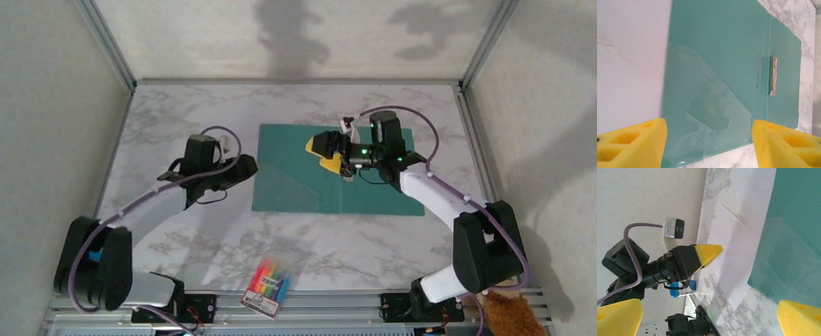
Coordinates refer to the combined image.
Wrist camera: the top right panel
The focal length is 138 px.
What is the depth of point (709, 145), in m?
0.22
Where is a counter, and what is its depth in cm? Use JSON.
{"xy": [810, 45], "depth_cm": 57.0}
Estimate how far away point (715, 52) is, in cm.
22.5
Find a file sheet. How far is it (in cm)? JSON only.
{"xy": [709, 108], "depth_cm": 21.7}
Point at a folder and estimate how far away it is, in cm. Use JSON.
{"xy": [716, 52], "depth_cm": 22.6}
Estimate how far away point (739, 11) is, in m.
0.27
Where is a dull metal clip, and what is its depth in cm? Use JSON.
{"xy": [772, 75], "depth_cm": 33.6}
